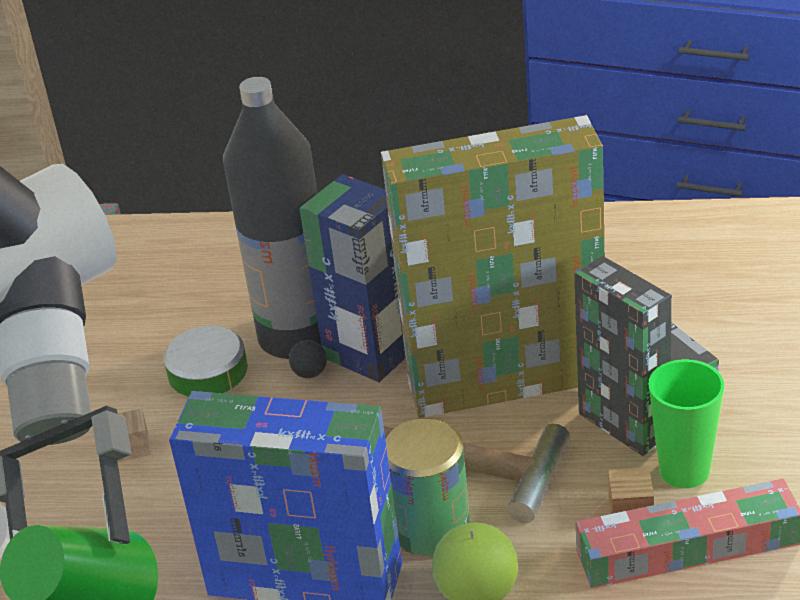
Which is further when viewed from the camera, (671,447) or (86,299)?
(86,299)

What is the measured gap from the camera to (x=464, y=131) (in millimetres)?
3716

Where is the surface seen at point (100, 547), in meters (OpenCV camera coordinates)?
(-0.213, 0.176, 1.143)

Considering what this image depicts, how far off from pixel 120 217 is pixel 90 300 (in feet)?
0.527

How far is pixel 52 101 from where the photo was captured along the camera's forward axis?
3.999 m

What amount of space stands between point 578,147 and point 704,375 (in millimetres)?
240

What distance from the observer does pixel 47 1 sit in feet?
14.532

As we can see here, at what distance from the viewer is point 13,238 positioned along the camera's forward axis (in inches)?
47.63

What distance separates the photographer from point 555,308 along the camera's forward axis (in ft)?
5.120

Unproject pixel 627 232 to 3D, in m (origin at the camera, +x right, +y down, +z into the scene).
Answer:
(0.259, -0.077, 1.827)

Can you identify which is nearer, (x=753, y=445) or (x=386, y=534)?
(x=386, y=534)

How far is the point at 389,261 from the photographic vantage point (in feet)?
5.261

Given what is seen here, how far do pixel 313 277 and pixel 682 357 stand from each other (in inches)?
14.91

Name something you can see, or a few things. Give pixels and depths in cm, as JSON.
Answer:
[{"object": "cube", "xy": [629, 489], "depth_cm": 146.0}, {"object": "cup", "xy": [685, 426], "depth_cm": 144.7}]

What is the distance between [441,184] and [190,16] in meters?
2.969

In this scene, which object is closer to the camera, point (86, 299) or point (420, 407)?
point (420, 407)

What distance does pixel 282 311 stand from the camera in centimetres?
166.7

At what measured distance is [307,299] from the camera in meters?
1.664
